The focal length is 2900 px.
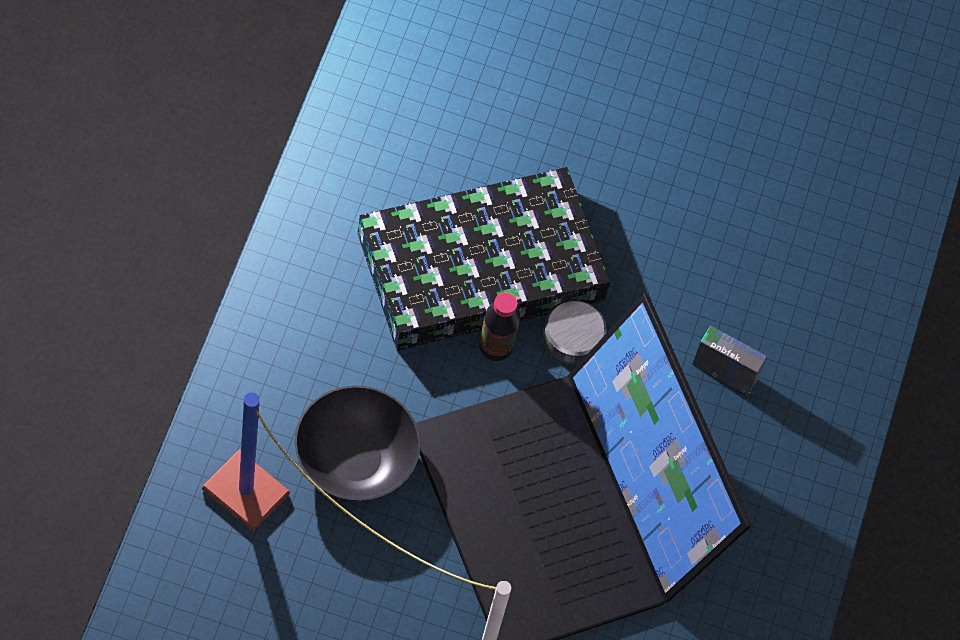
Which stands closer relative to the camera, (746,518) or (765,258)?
(746,518)

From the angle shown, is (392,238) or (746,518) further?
(392,238)

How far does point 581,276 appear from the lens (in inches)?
155.37

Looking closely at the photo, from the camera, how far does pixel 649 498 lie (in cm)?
379.7

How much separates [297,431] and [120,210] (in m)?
1.20

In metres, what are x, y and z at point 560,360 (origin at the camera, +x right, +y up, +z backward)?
(0.109, -0.055, -3.941)

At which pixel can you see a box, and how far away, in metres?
(729, 360), 3.901 metres

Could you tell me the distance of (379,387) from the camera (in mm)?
3904

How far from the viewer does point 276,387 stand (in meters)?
3.89

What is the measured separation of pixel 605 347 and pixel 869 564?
1.07 metres

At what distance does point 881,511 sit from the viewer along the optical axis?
478.7cm

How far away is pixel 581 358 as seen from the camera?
3.93 meters

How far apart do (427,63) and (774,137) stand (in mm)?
506

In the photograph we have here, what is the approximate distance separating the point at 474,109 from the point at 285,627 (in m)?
0.83

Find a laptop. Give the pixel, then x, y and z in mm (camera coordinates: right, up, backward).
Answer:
[586, 487], at (141, -223, -3854)

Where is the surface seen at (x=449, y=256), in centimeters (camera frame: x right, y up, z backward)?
(-4.1, 8.6, -394.1)

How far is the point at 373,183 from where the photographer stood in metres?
4.04

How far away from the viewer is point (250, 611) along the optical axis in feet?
12.28
